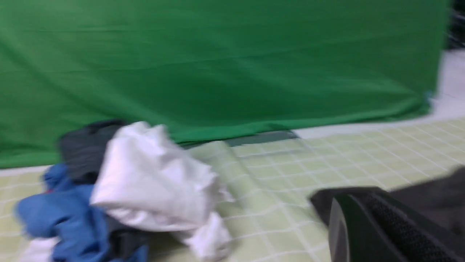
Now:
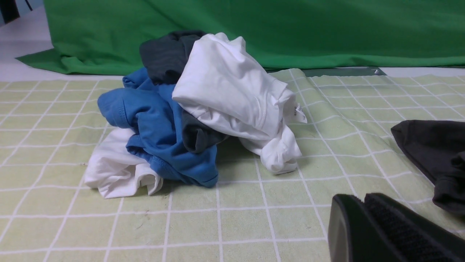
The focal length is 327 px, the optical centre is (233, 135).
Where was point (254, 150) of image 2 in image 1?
[184, 240]
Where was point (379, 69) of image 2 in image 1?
[293, 132]
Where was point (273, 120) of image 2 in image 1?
[200, 208]
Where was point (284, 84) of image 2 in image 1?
[208, 167]
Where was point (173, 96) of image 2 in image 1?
[93, 202]
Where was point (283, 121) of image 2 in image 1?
[210, 205]
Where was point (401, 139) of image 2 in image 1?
[318, 208]
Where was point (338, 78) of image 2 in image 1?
[258, 146]
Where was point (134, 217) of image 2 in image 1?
out of view
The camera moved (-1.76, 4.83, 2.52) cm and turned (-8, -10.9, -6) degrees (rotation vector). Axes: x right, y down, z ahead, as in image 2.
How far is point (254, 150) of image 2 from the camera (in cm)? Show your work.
In image 1: (184, 240)
Lens distortion: small
Corrected for the turn = (184, 240) rotated by (8, 10.9, 6) degrees = (239, 188)
Shift in y = 188 − 150 = 38 px
Pixels from centre = 188 − 135 = 53 px
Depth = (focal length × move down − pixels from centre × move ahead) / shift = (327 × 4.83 − 53 × 2.52) / 38 = (1579.41 − 133.56) / 38 = 1445.85 / 38 = 38.0 cm
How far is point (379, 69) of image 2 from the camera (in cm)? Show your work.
In image 1: (293, 132)
Lens distortion: small
Corrected for the turn = (293, 132) rotated by (8, 10.9, 6) degrees = (364, 95)
Shift in y = 95 − 69 = 26 px
Pixels from centre = 95 − 135 = -40 px
Depth = (focal length × move down − pixels from centre × move ahead) / shift = (327 × 4.83 − (-40) × 2.52) / 26 = (1579.41 − (-100.8)) / 26 = 1680.21 / 26 = 64.6 cm
